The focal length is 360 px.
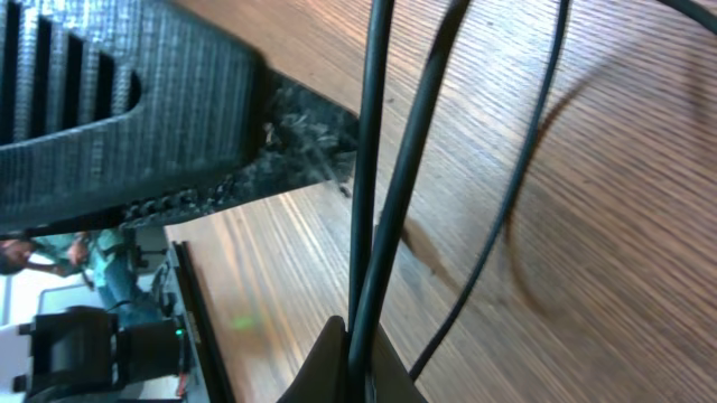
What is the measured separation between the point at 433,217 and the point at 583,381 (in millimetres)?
103

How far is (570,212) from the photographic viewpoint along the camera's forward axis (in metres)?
0.158

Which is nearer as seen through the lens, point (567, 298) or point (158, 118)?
point (158, 118)

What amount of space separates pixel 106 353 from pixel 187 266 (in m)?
0.141

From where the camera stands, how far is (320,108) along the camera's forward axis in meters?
0.091

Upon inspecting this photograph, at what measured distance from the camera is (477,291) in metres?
0.188

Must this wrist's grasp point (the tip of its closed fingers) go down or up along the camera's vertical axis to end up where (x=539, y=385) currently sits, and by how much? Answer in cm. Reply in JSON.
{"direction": "down", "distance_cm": 4.9}

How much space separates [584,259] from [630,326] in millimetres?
29

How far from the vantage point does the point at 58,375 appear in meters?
0.315

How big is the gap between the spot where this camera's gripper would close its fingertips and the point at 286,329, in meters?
0.238

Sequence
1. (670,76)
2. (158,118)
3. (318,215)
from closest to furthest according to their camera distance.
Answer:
(158,118) < (670,76) < (318,215)

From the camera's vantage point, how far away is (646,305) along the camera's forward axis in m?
0.137

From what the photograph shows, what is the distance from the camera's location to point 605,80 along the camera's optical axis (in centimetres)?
15.3

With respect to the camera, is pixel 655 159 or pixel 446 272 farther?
pixel 446 272

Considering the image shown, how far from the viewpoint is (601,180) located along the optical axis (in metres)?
0.151

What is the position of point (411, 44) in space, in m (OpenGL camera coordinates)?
(0.036, 0.101, -0.233)

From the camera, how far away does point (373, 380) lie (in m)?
0.062

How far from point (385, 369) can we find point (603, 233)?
0.130 meters

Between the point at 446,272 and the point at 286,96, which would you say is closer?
the point at 286,96

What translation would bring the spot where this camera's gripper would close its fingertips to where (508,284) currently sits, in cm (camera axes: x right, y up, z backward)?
(7.5, -0.6, -8.1)

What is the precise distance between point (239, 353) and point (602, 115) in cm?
36.9

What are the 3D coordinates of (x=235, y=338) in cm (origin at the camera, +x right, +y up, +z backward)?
(-12.6, -14.6, -38.1)

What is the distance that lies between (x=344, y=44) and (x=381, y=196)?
0.130m

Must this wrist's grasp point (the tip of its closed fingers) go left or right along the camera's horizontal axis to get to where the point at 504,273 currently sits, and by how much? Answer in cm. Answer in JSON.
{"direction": "right", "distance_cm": 7.4}

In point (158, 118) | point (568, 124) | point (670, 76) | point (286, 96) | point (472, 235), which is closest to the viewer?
point (158, 118)

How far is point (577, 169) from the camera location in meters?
0.158

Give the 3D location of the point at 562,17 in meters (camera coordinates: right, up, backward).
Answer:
(0.095, 0.084, -0.164)
